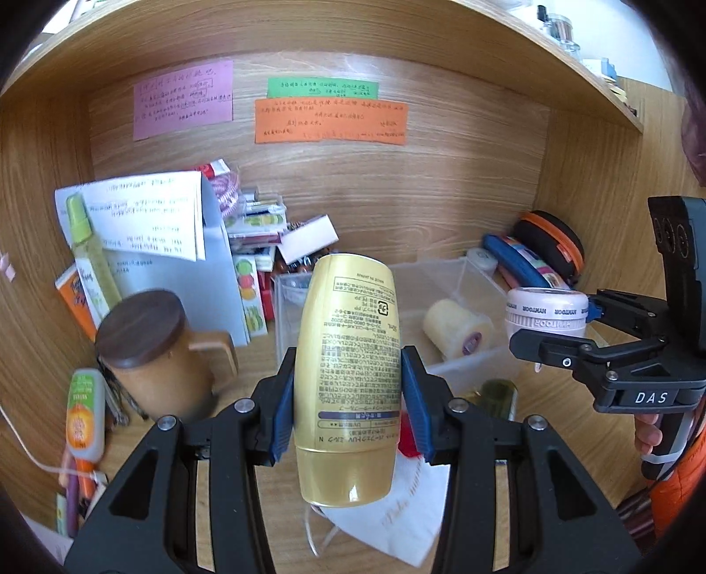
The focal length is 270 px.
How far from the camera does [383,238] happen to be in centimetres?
43.2

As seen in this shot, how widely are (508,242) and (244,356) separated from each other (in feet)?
1.523

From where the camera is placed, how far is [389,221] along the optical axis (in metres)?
0.418

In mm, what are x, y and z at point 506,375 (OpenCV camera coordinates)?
(176, 102, 265)

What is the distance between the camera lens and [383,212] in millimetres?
407

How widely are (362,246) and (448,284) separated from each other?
149 millimetres

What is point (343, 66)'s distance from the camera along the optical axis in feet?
0.867

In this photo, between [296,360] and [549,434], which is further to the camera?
[296,360]

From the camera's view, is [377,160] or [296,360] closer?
[296,360]

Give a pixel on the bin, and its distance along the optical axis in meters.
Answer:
[468, 367], 0.214 meters

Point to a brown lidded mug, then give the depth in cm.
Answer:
(155,353), 14.9 cm

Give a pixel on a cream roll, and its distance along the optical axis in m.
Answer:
(457, 329), 0.257 m

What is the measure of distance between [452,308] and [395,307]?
193 mm

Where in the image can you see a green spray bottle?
(88,252)

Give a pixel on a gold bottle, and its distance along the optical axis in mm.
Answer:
(349, 367), 94 mm

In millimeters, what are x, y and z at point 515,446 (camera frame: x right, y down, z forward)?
(49, 48, 60)

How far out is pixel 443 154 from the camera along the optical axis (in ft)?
1.224

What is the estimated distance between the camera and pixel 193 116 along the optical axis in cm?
25.1

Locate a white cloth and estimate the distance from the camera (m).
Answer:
[397,517], 0.132 m

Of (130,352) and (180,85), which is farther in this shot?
(180,85)

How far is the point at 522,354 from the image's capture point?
0.444 feet

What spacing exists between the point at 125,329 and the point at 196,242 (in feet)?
0.303

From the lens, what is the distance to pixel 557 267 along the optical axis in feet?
1.201
